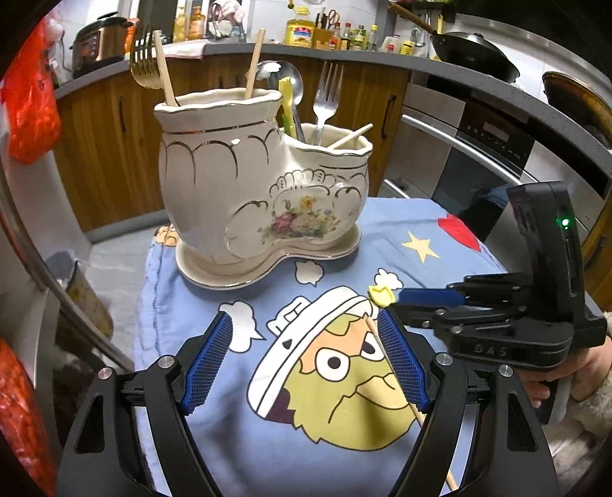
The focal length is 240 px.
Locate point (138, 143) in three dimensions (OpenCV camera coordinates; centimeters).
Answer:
(-65.8, -42.7, 67.7)

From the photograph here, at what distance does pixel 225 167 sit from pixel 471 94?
24.62 inches

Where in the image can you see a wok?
(474, 50)

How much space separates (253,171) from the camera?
0.13m

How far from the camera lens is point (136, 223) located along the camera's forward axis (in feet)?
2.97

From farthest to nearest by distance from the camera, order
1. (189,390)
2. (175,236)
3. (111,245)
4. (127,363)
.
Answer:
(111,245)
(127,363)
(175,236)
(189,390)

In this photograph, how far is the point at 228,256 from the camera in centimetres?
16.6

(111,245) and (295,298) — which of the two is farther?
(111,245)

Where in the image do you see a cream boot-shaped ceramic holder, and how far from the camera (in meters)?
(245,180), 0.129 meters

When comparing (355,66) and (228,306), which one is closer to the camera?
(228,306)

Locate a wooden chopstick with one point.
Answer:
(373, 330)

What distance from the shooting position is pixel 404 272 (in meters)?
0.24

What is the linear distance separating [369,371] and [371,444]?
59mm

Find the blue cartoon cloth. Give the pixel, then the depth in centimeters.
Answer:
[413, 245], 27.8 centimeters

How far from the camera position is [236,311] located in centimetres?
18.5

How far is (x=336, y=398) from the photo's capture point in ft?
0.47

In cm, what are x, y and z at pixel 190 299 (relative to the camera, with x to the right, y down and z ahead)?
(-10.1, 4.0, 18.5)

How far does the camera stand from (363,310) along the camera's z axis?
202 mm

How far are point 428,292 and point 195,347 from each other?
0.576 feet

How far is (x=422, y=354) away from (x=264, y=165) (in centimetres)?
12.9

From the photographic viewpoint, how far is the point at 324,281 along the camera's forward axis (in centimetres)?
22.2
